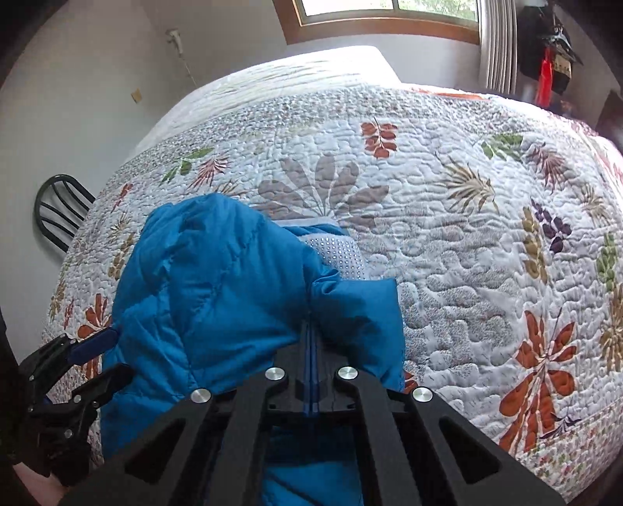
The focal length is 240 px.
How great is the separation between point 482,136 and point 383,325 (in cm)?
42.0

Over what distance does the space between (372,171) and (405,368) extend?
0.721 feet

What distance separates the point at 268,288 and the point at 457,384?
158mm

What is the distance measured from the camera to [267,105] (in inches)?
17.46

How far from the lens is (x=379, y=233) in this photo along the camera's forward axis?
0.23 m

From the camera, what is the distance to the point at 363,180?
26.4 centimetres

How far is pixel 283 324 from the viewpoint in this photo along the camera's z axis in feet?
0.39

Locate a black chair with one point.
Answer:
(58, 214)

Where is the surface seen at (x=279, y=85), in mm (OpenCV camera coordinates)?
(-91, -514, 537)

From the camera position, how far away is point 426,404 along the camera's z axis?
0.06 metres

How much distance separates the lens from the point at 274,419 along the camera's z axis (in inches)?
2.58

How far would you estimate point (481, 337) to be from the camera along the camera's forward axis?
0.499 ft

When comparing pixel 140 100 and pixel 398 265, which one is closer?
pixel 398 265

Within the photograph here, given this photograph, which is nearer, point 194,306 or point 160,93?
point 194,306

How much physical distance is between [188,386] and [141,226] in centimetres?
36.5

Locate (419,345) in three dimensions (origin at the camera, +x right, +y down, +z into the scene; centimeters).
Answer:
(8.4, 6.2, 16.6)

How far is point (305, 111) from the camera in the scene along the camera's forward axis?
0.38 meters

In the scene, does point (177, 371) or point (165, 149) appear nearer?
point (177, 371)
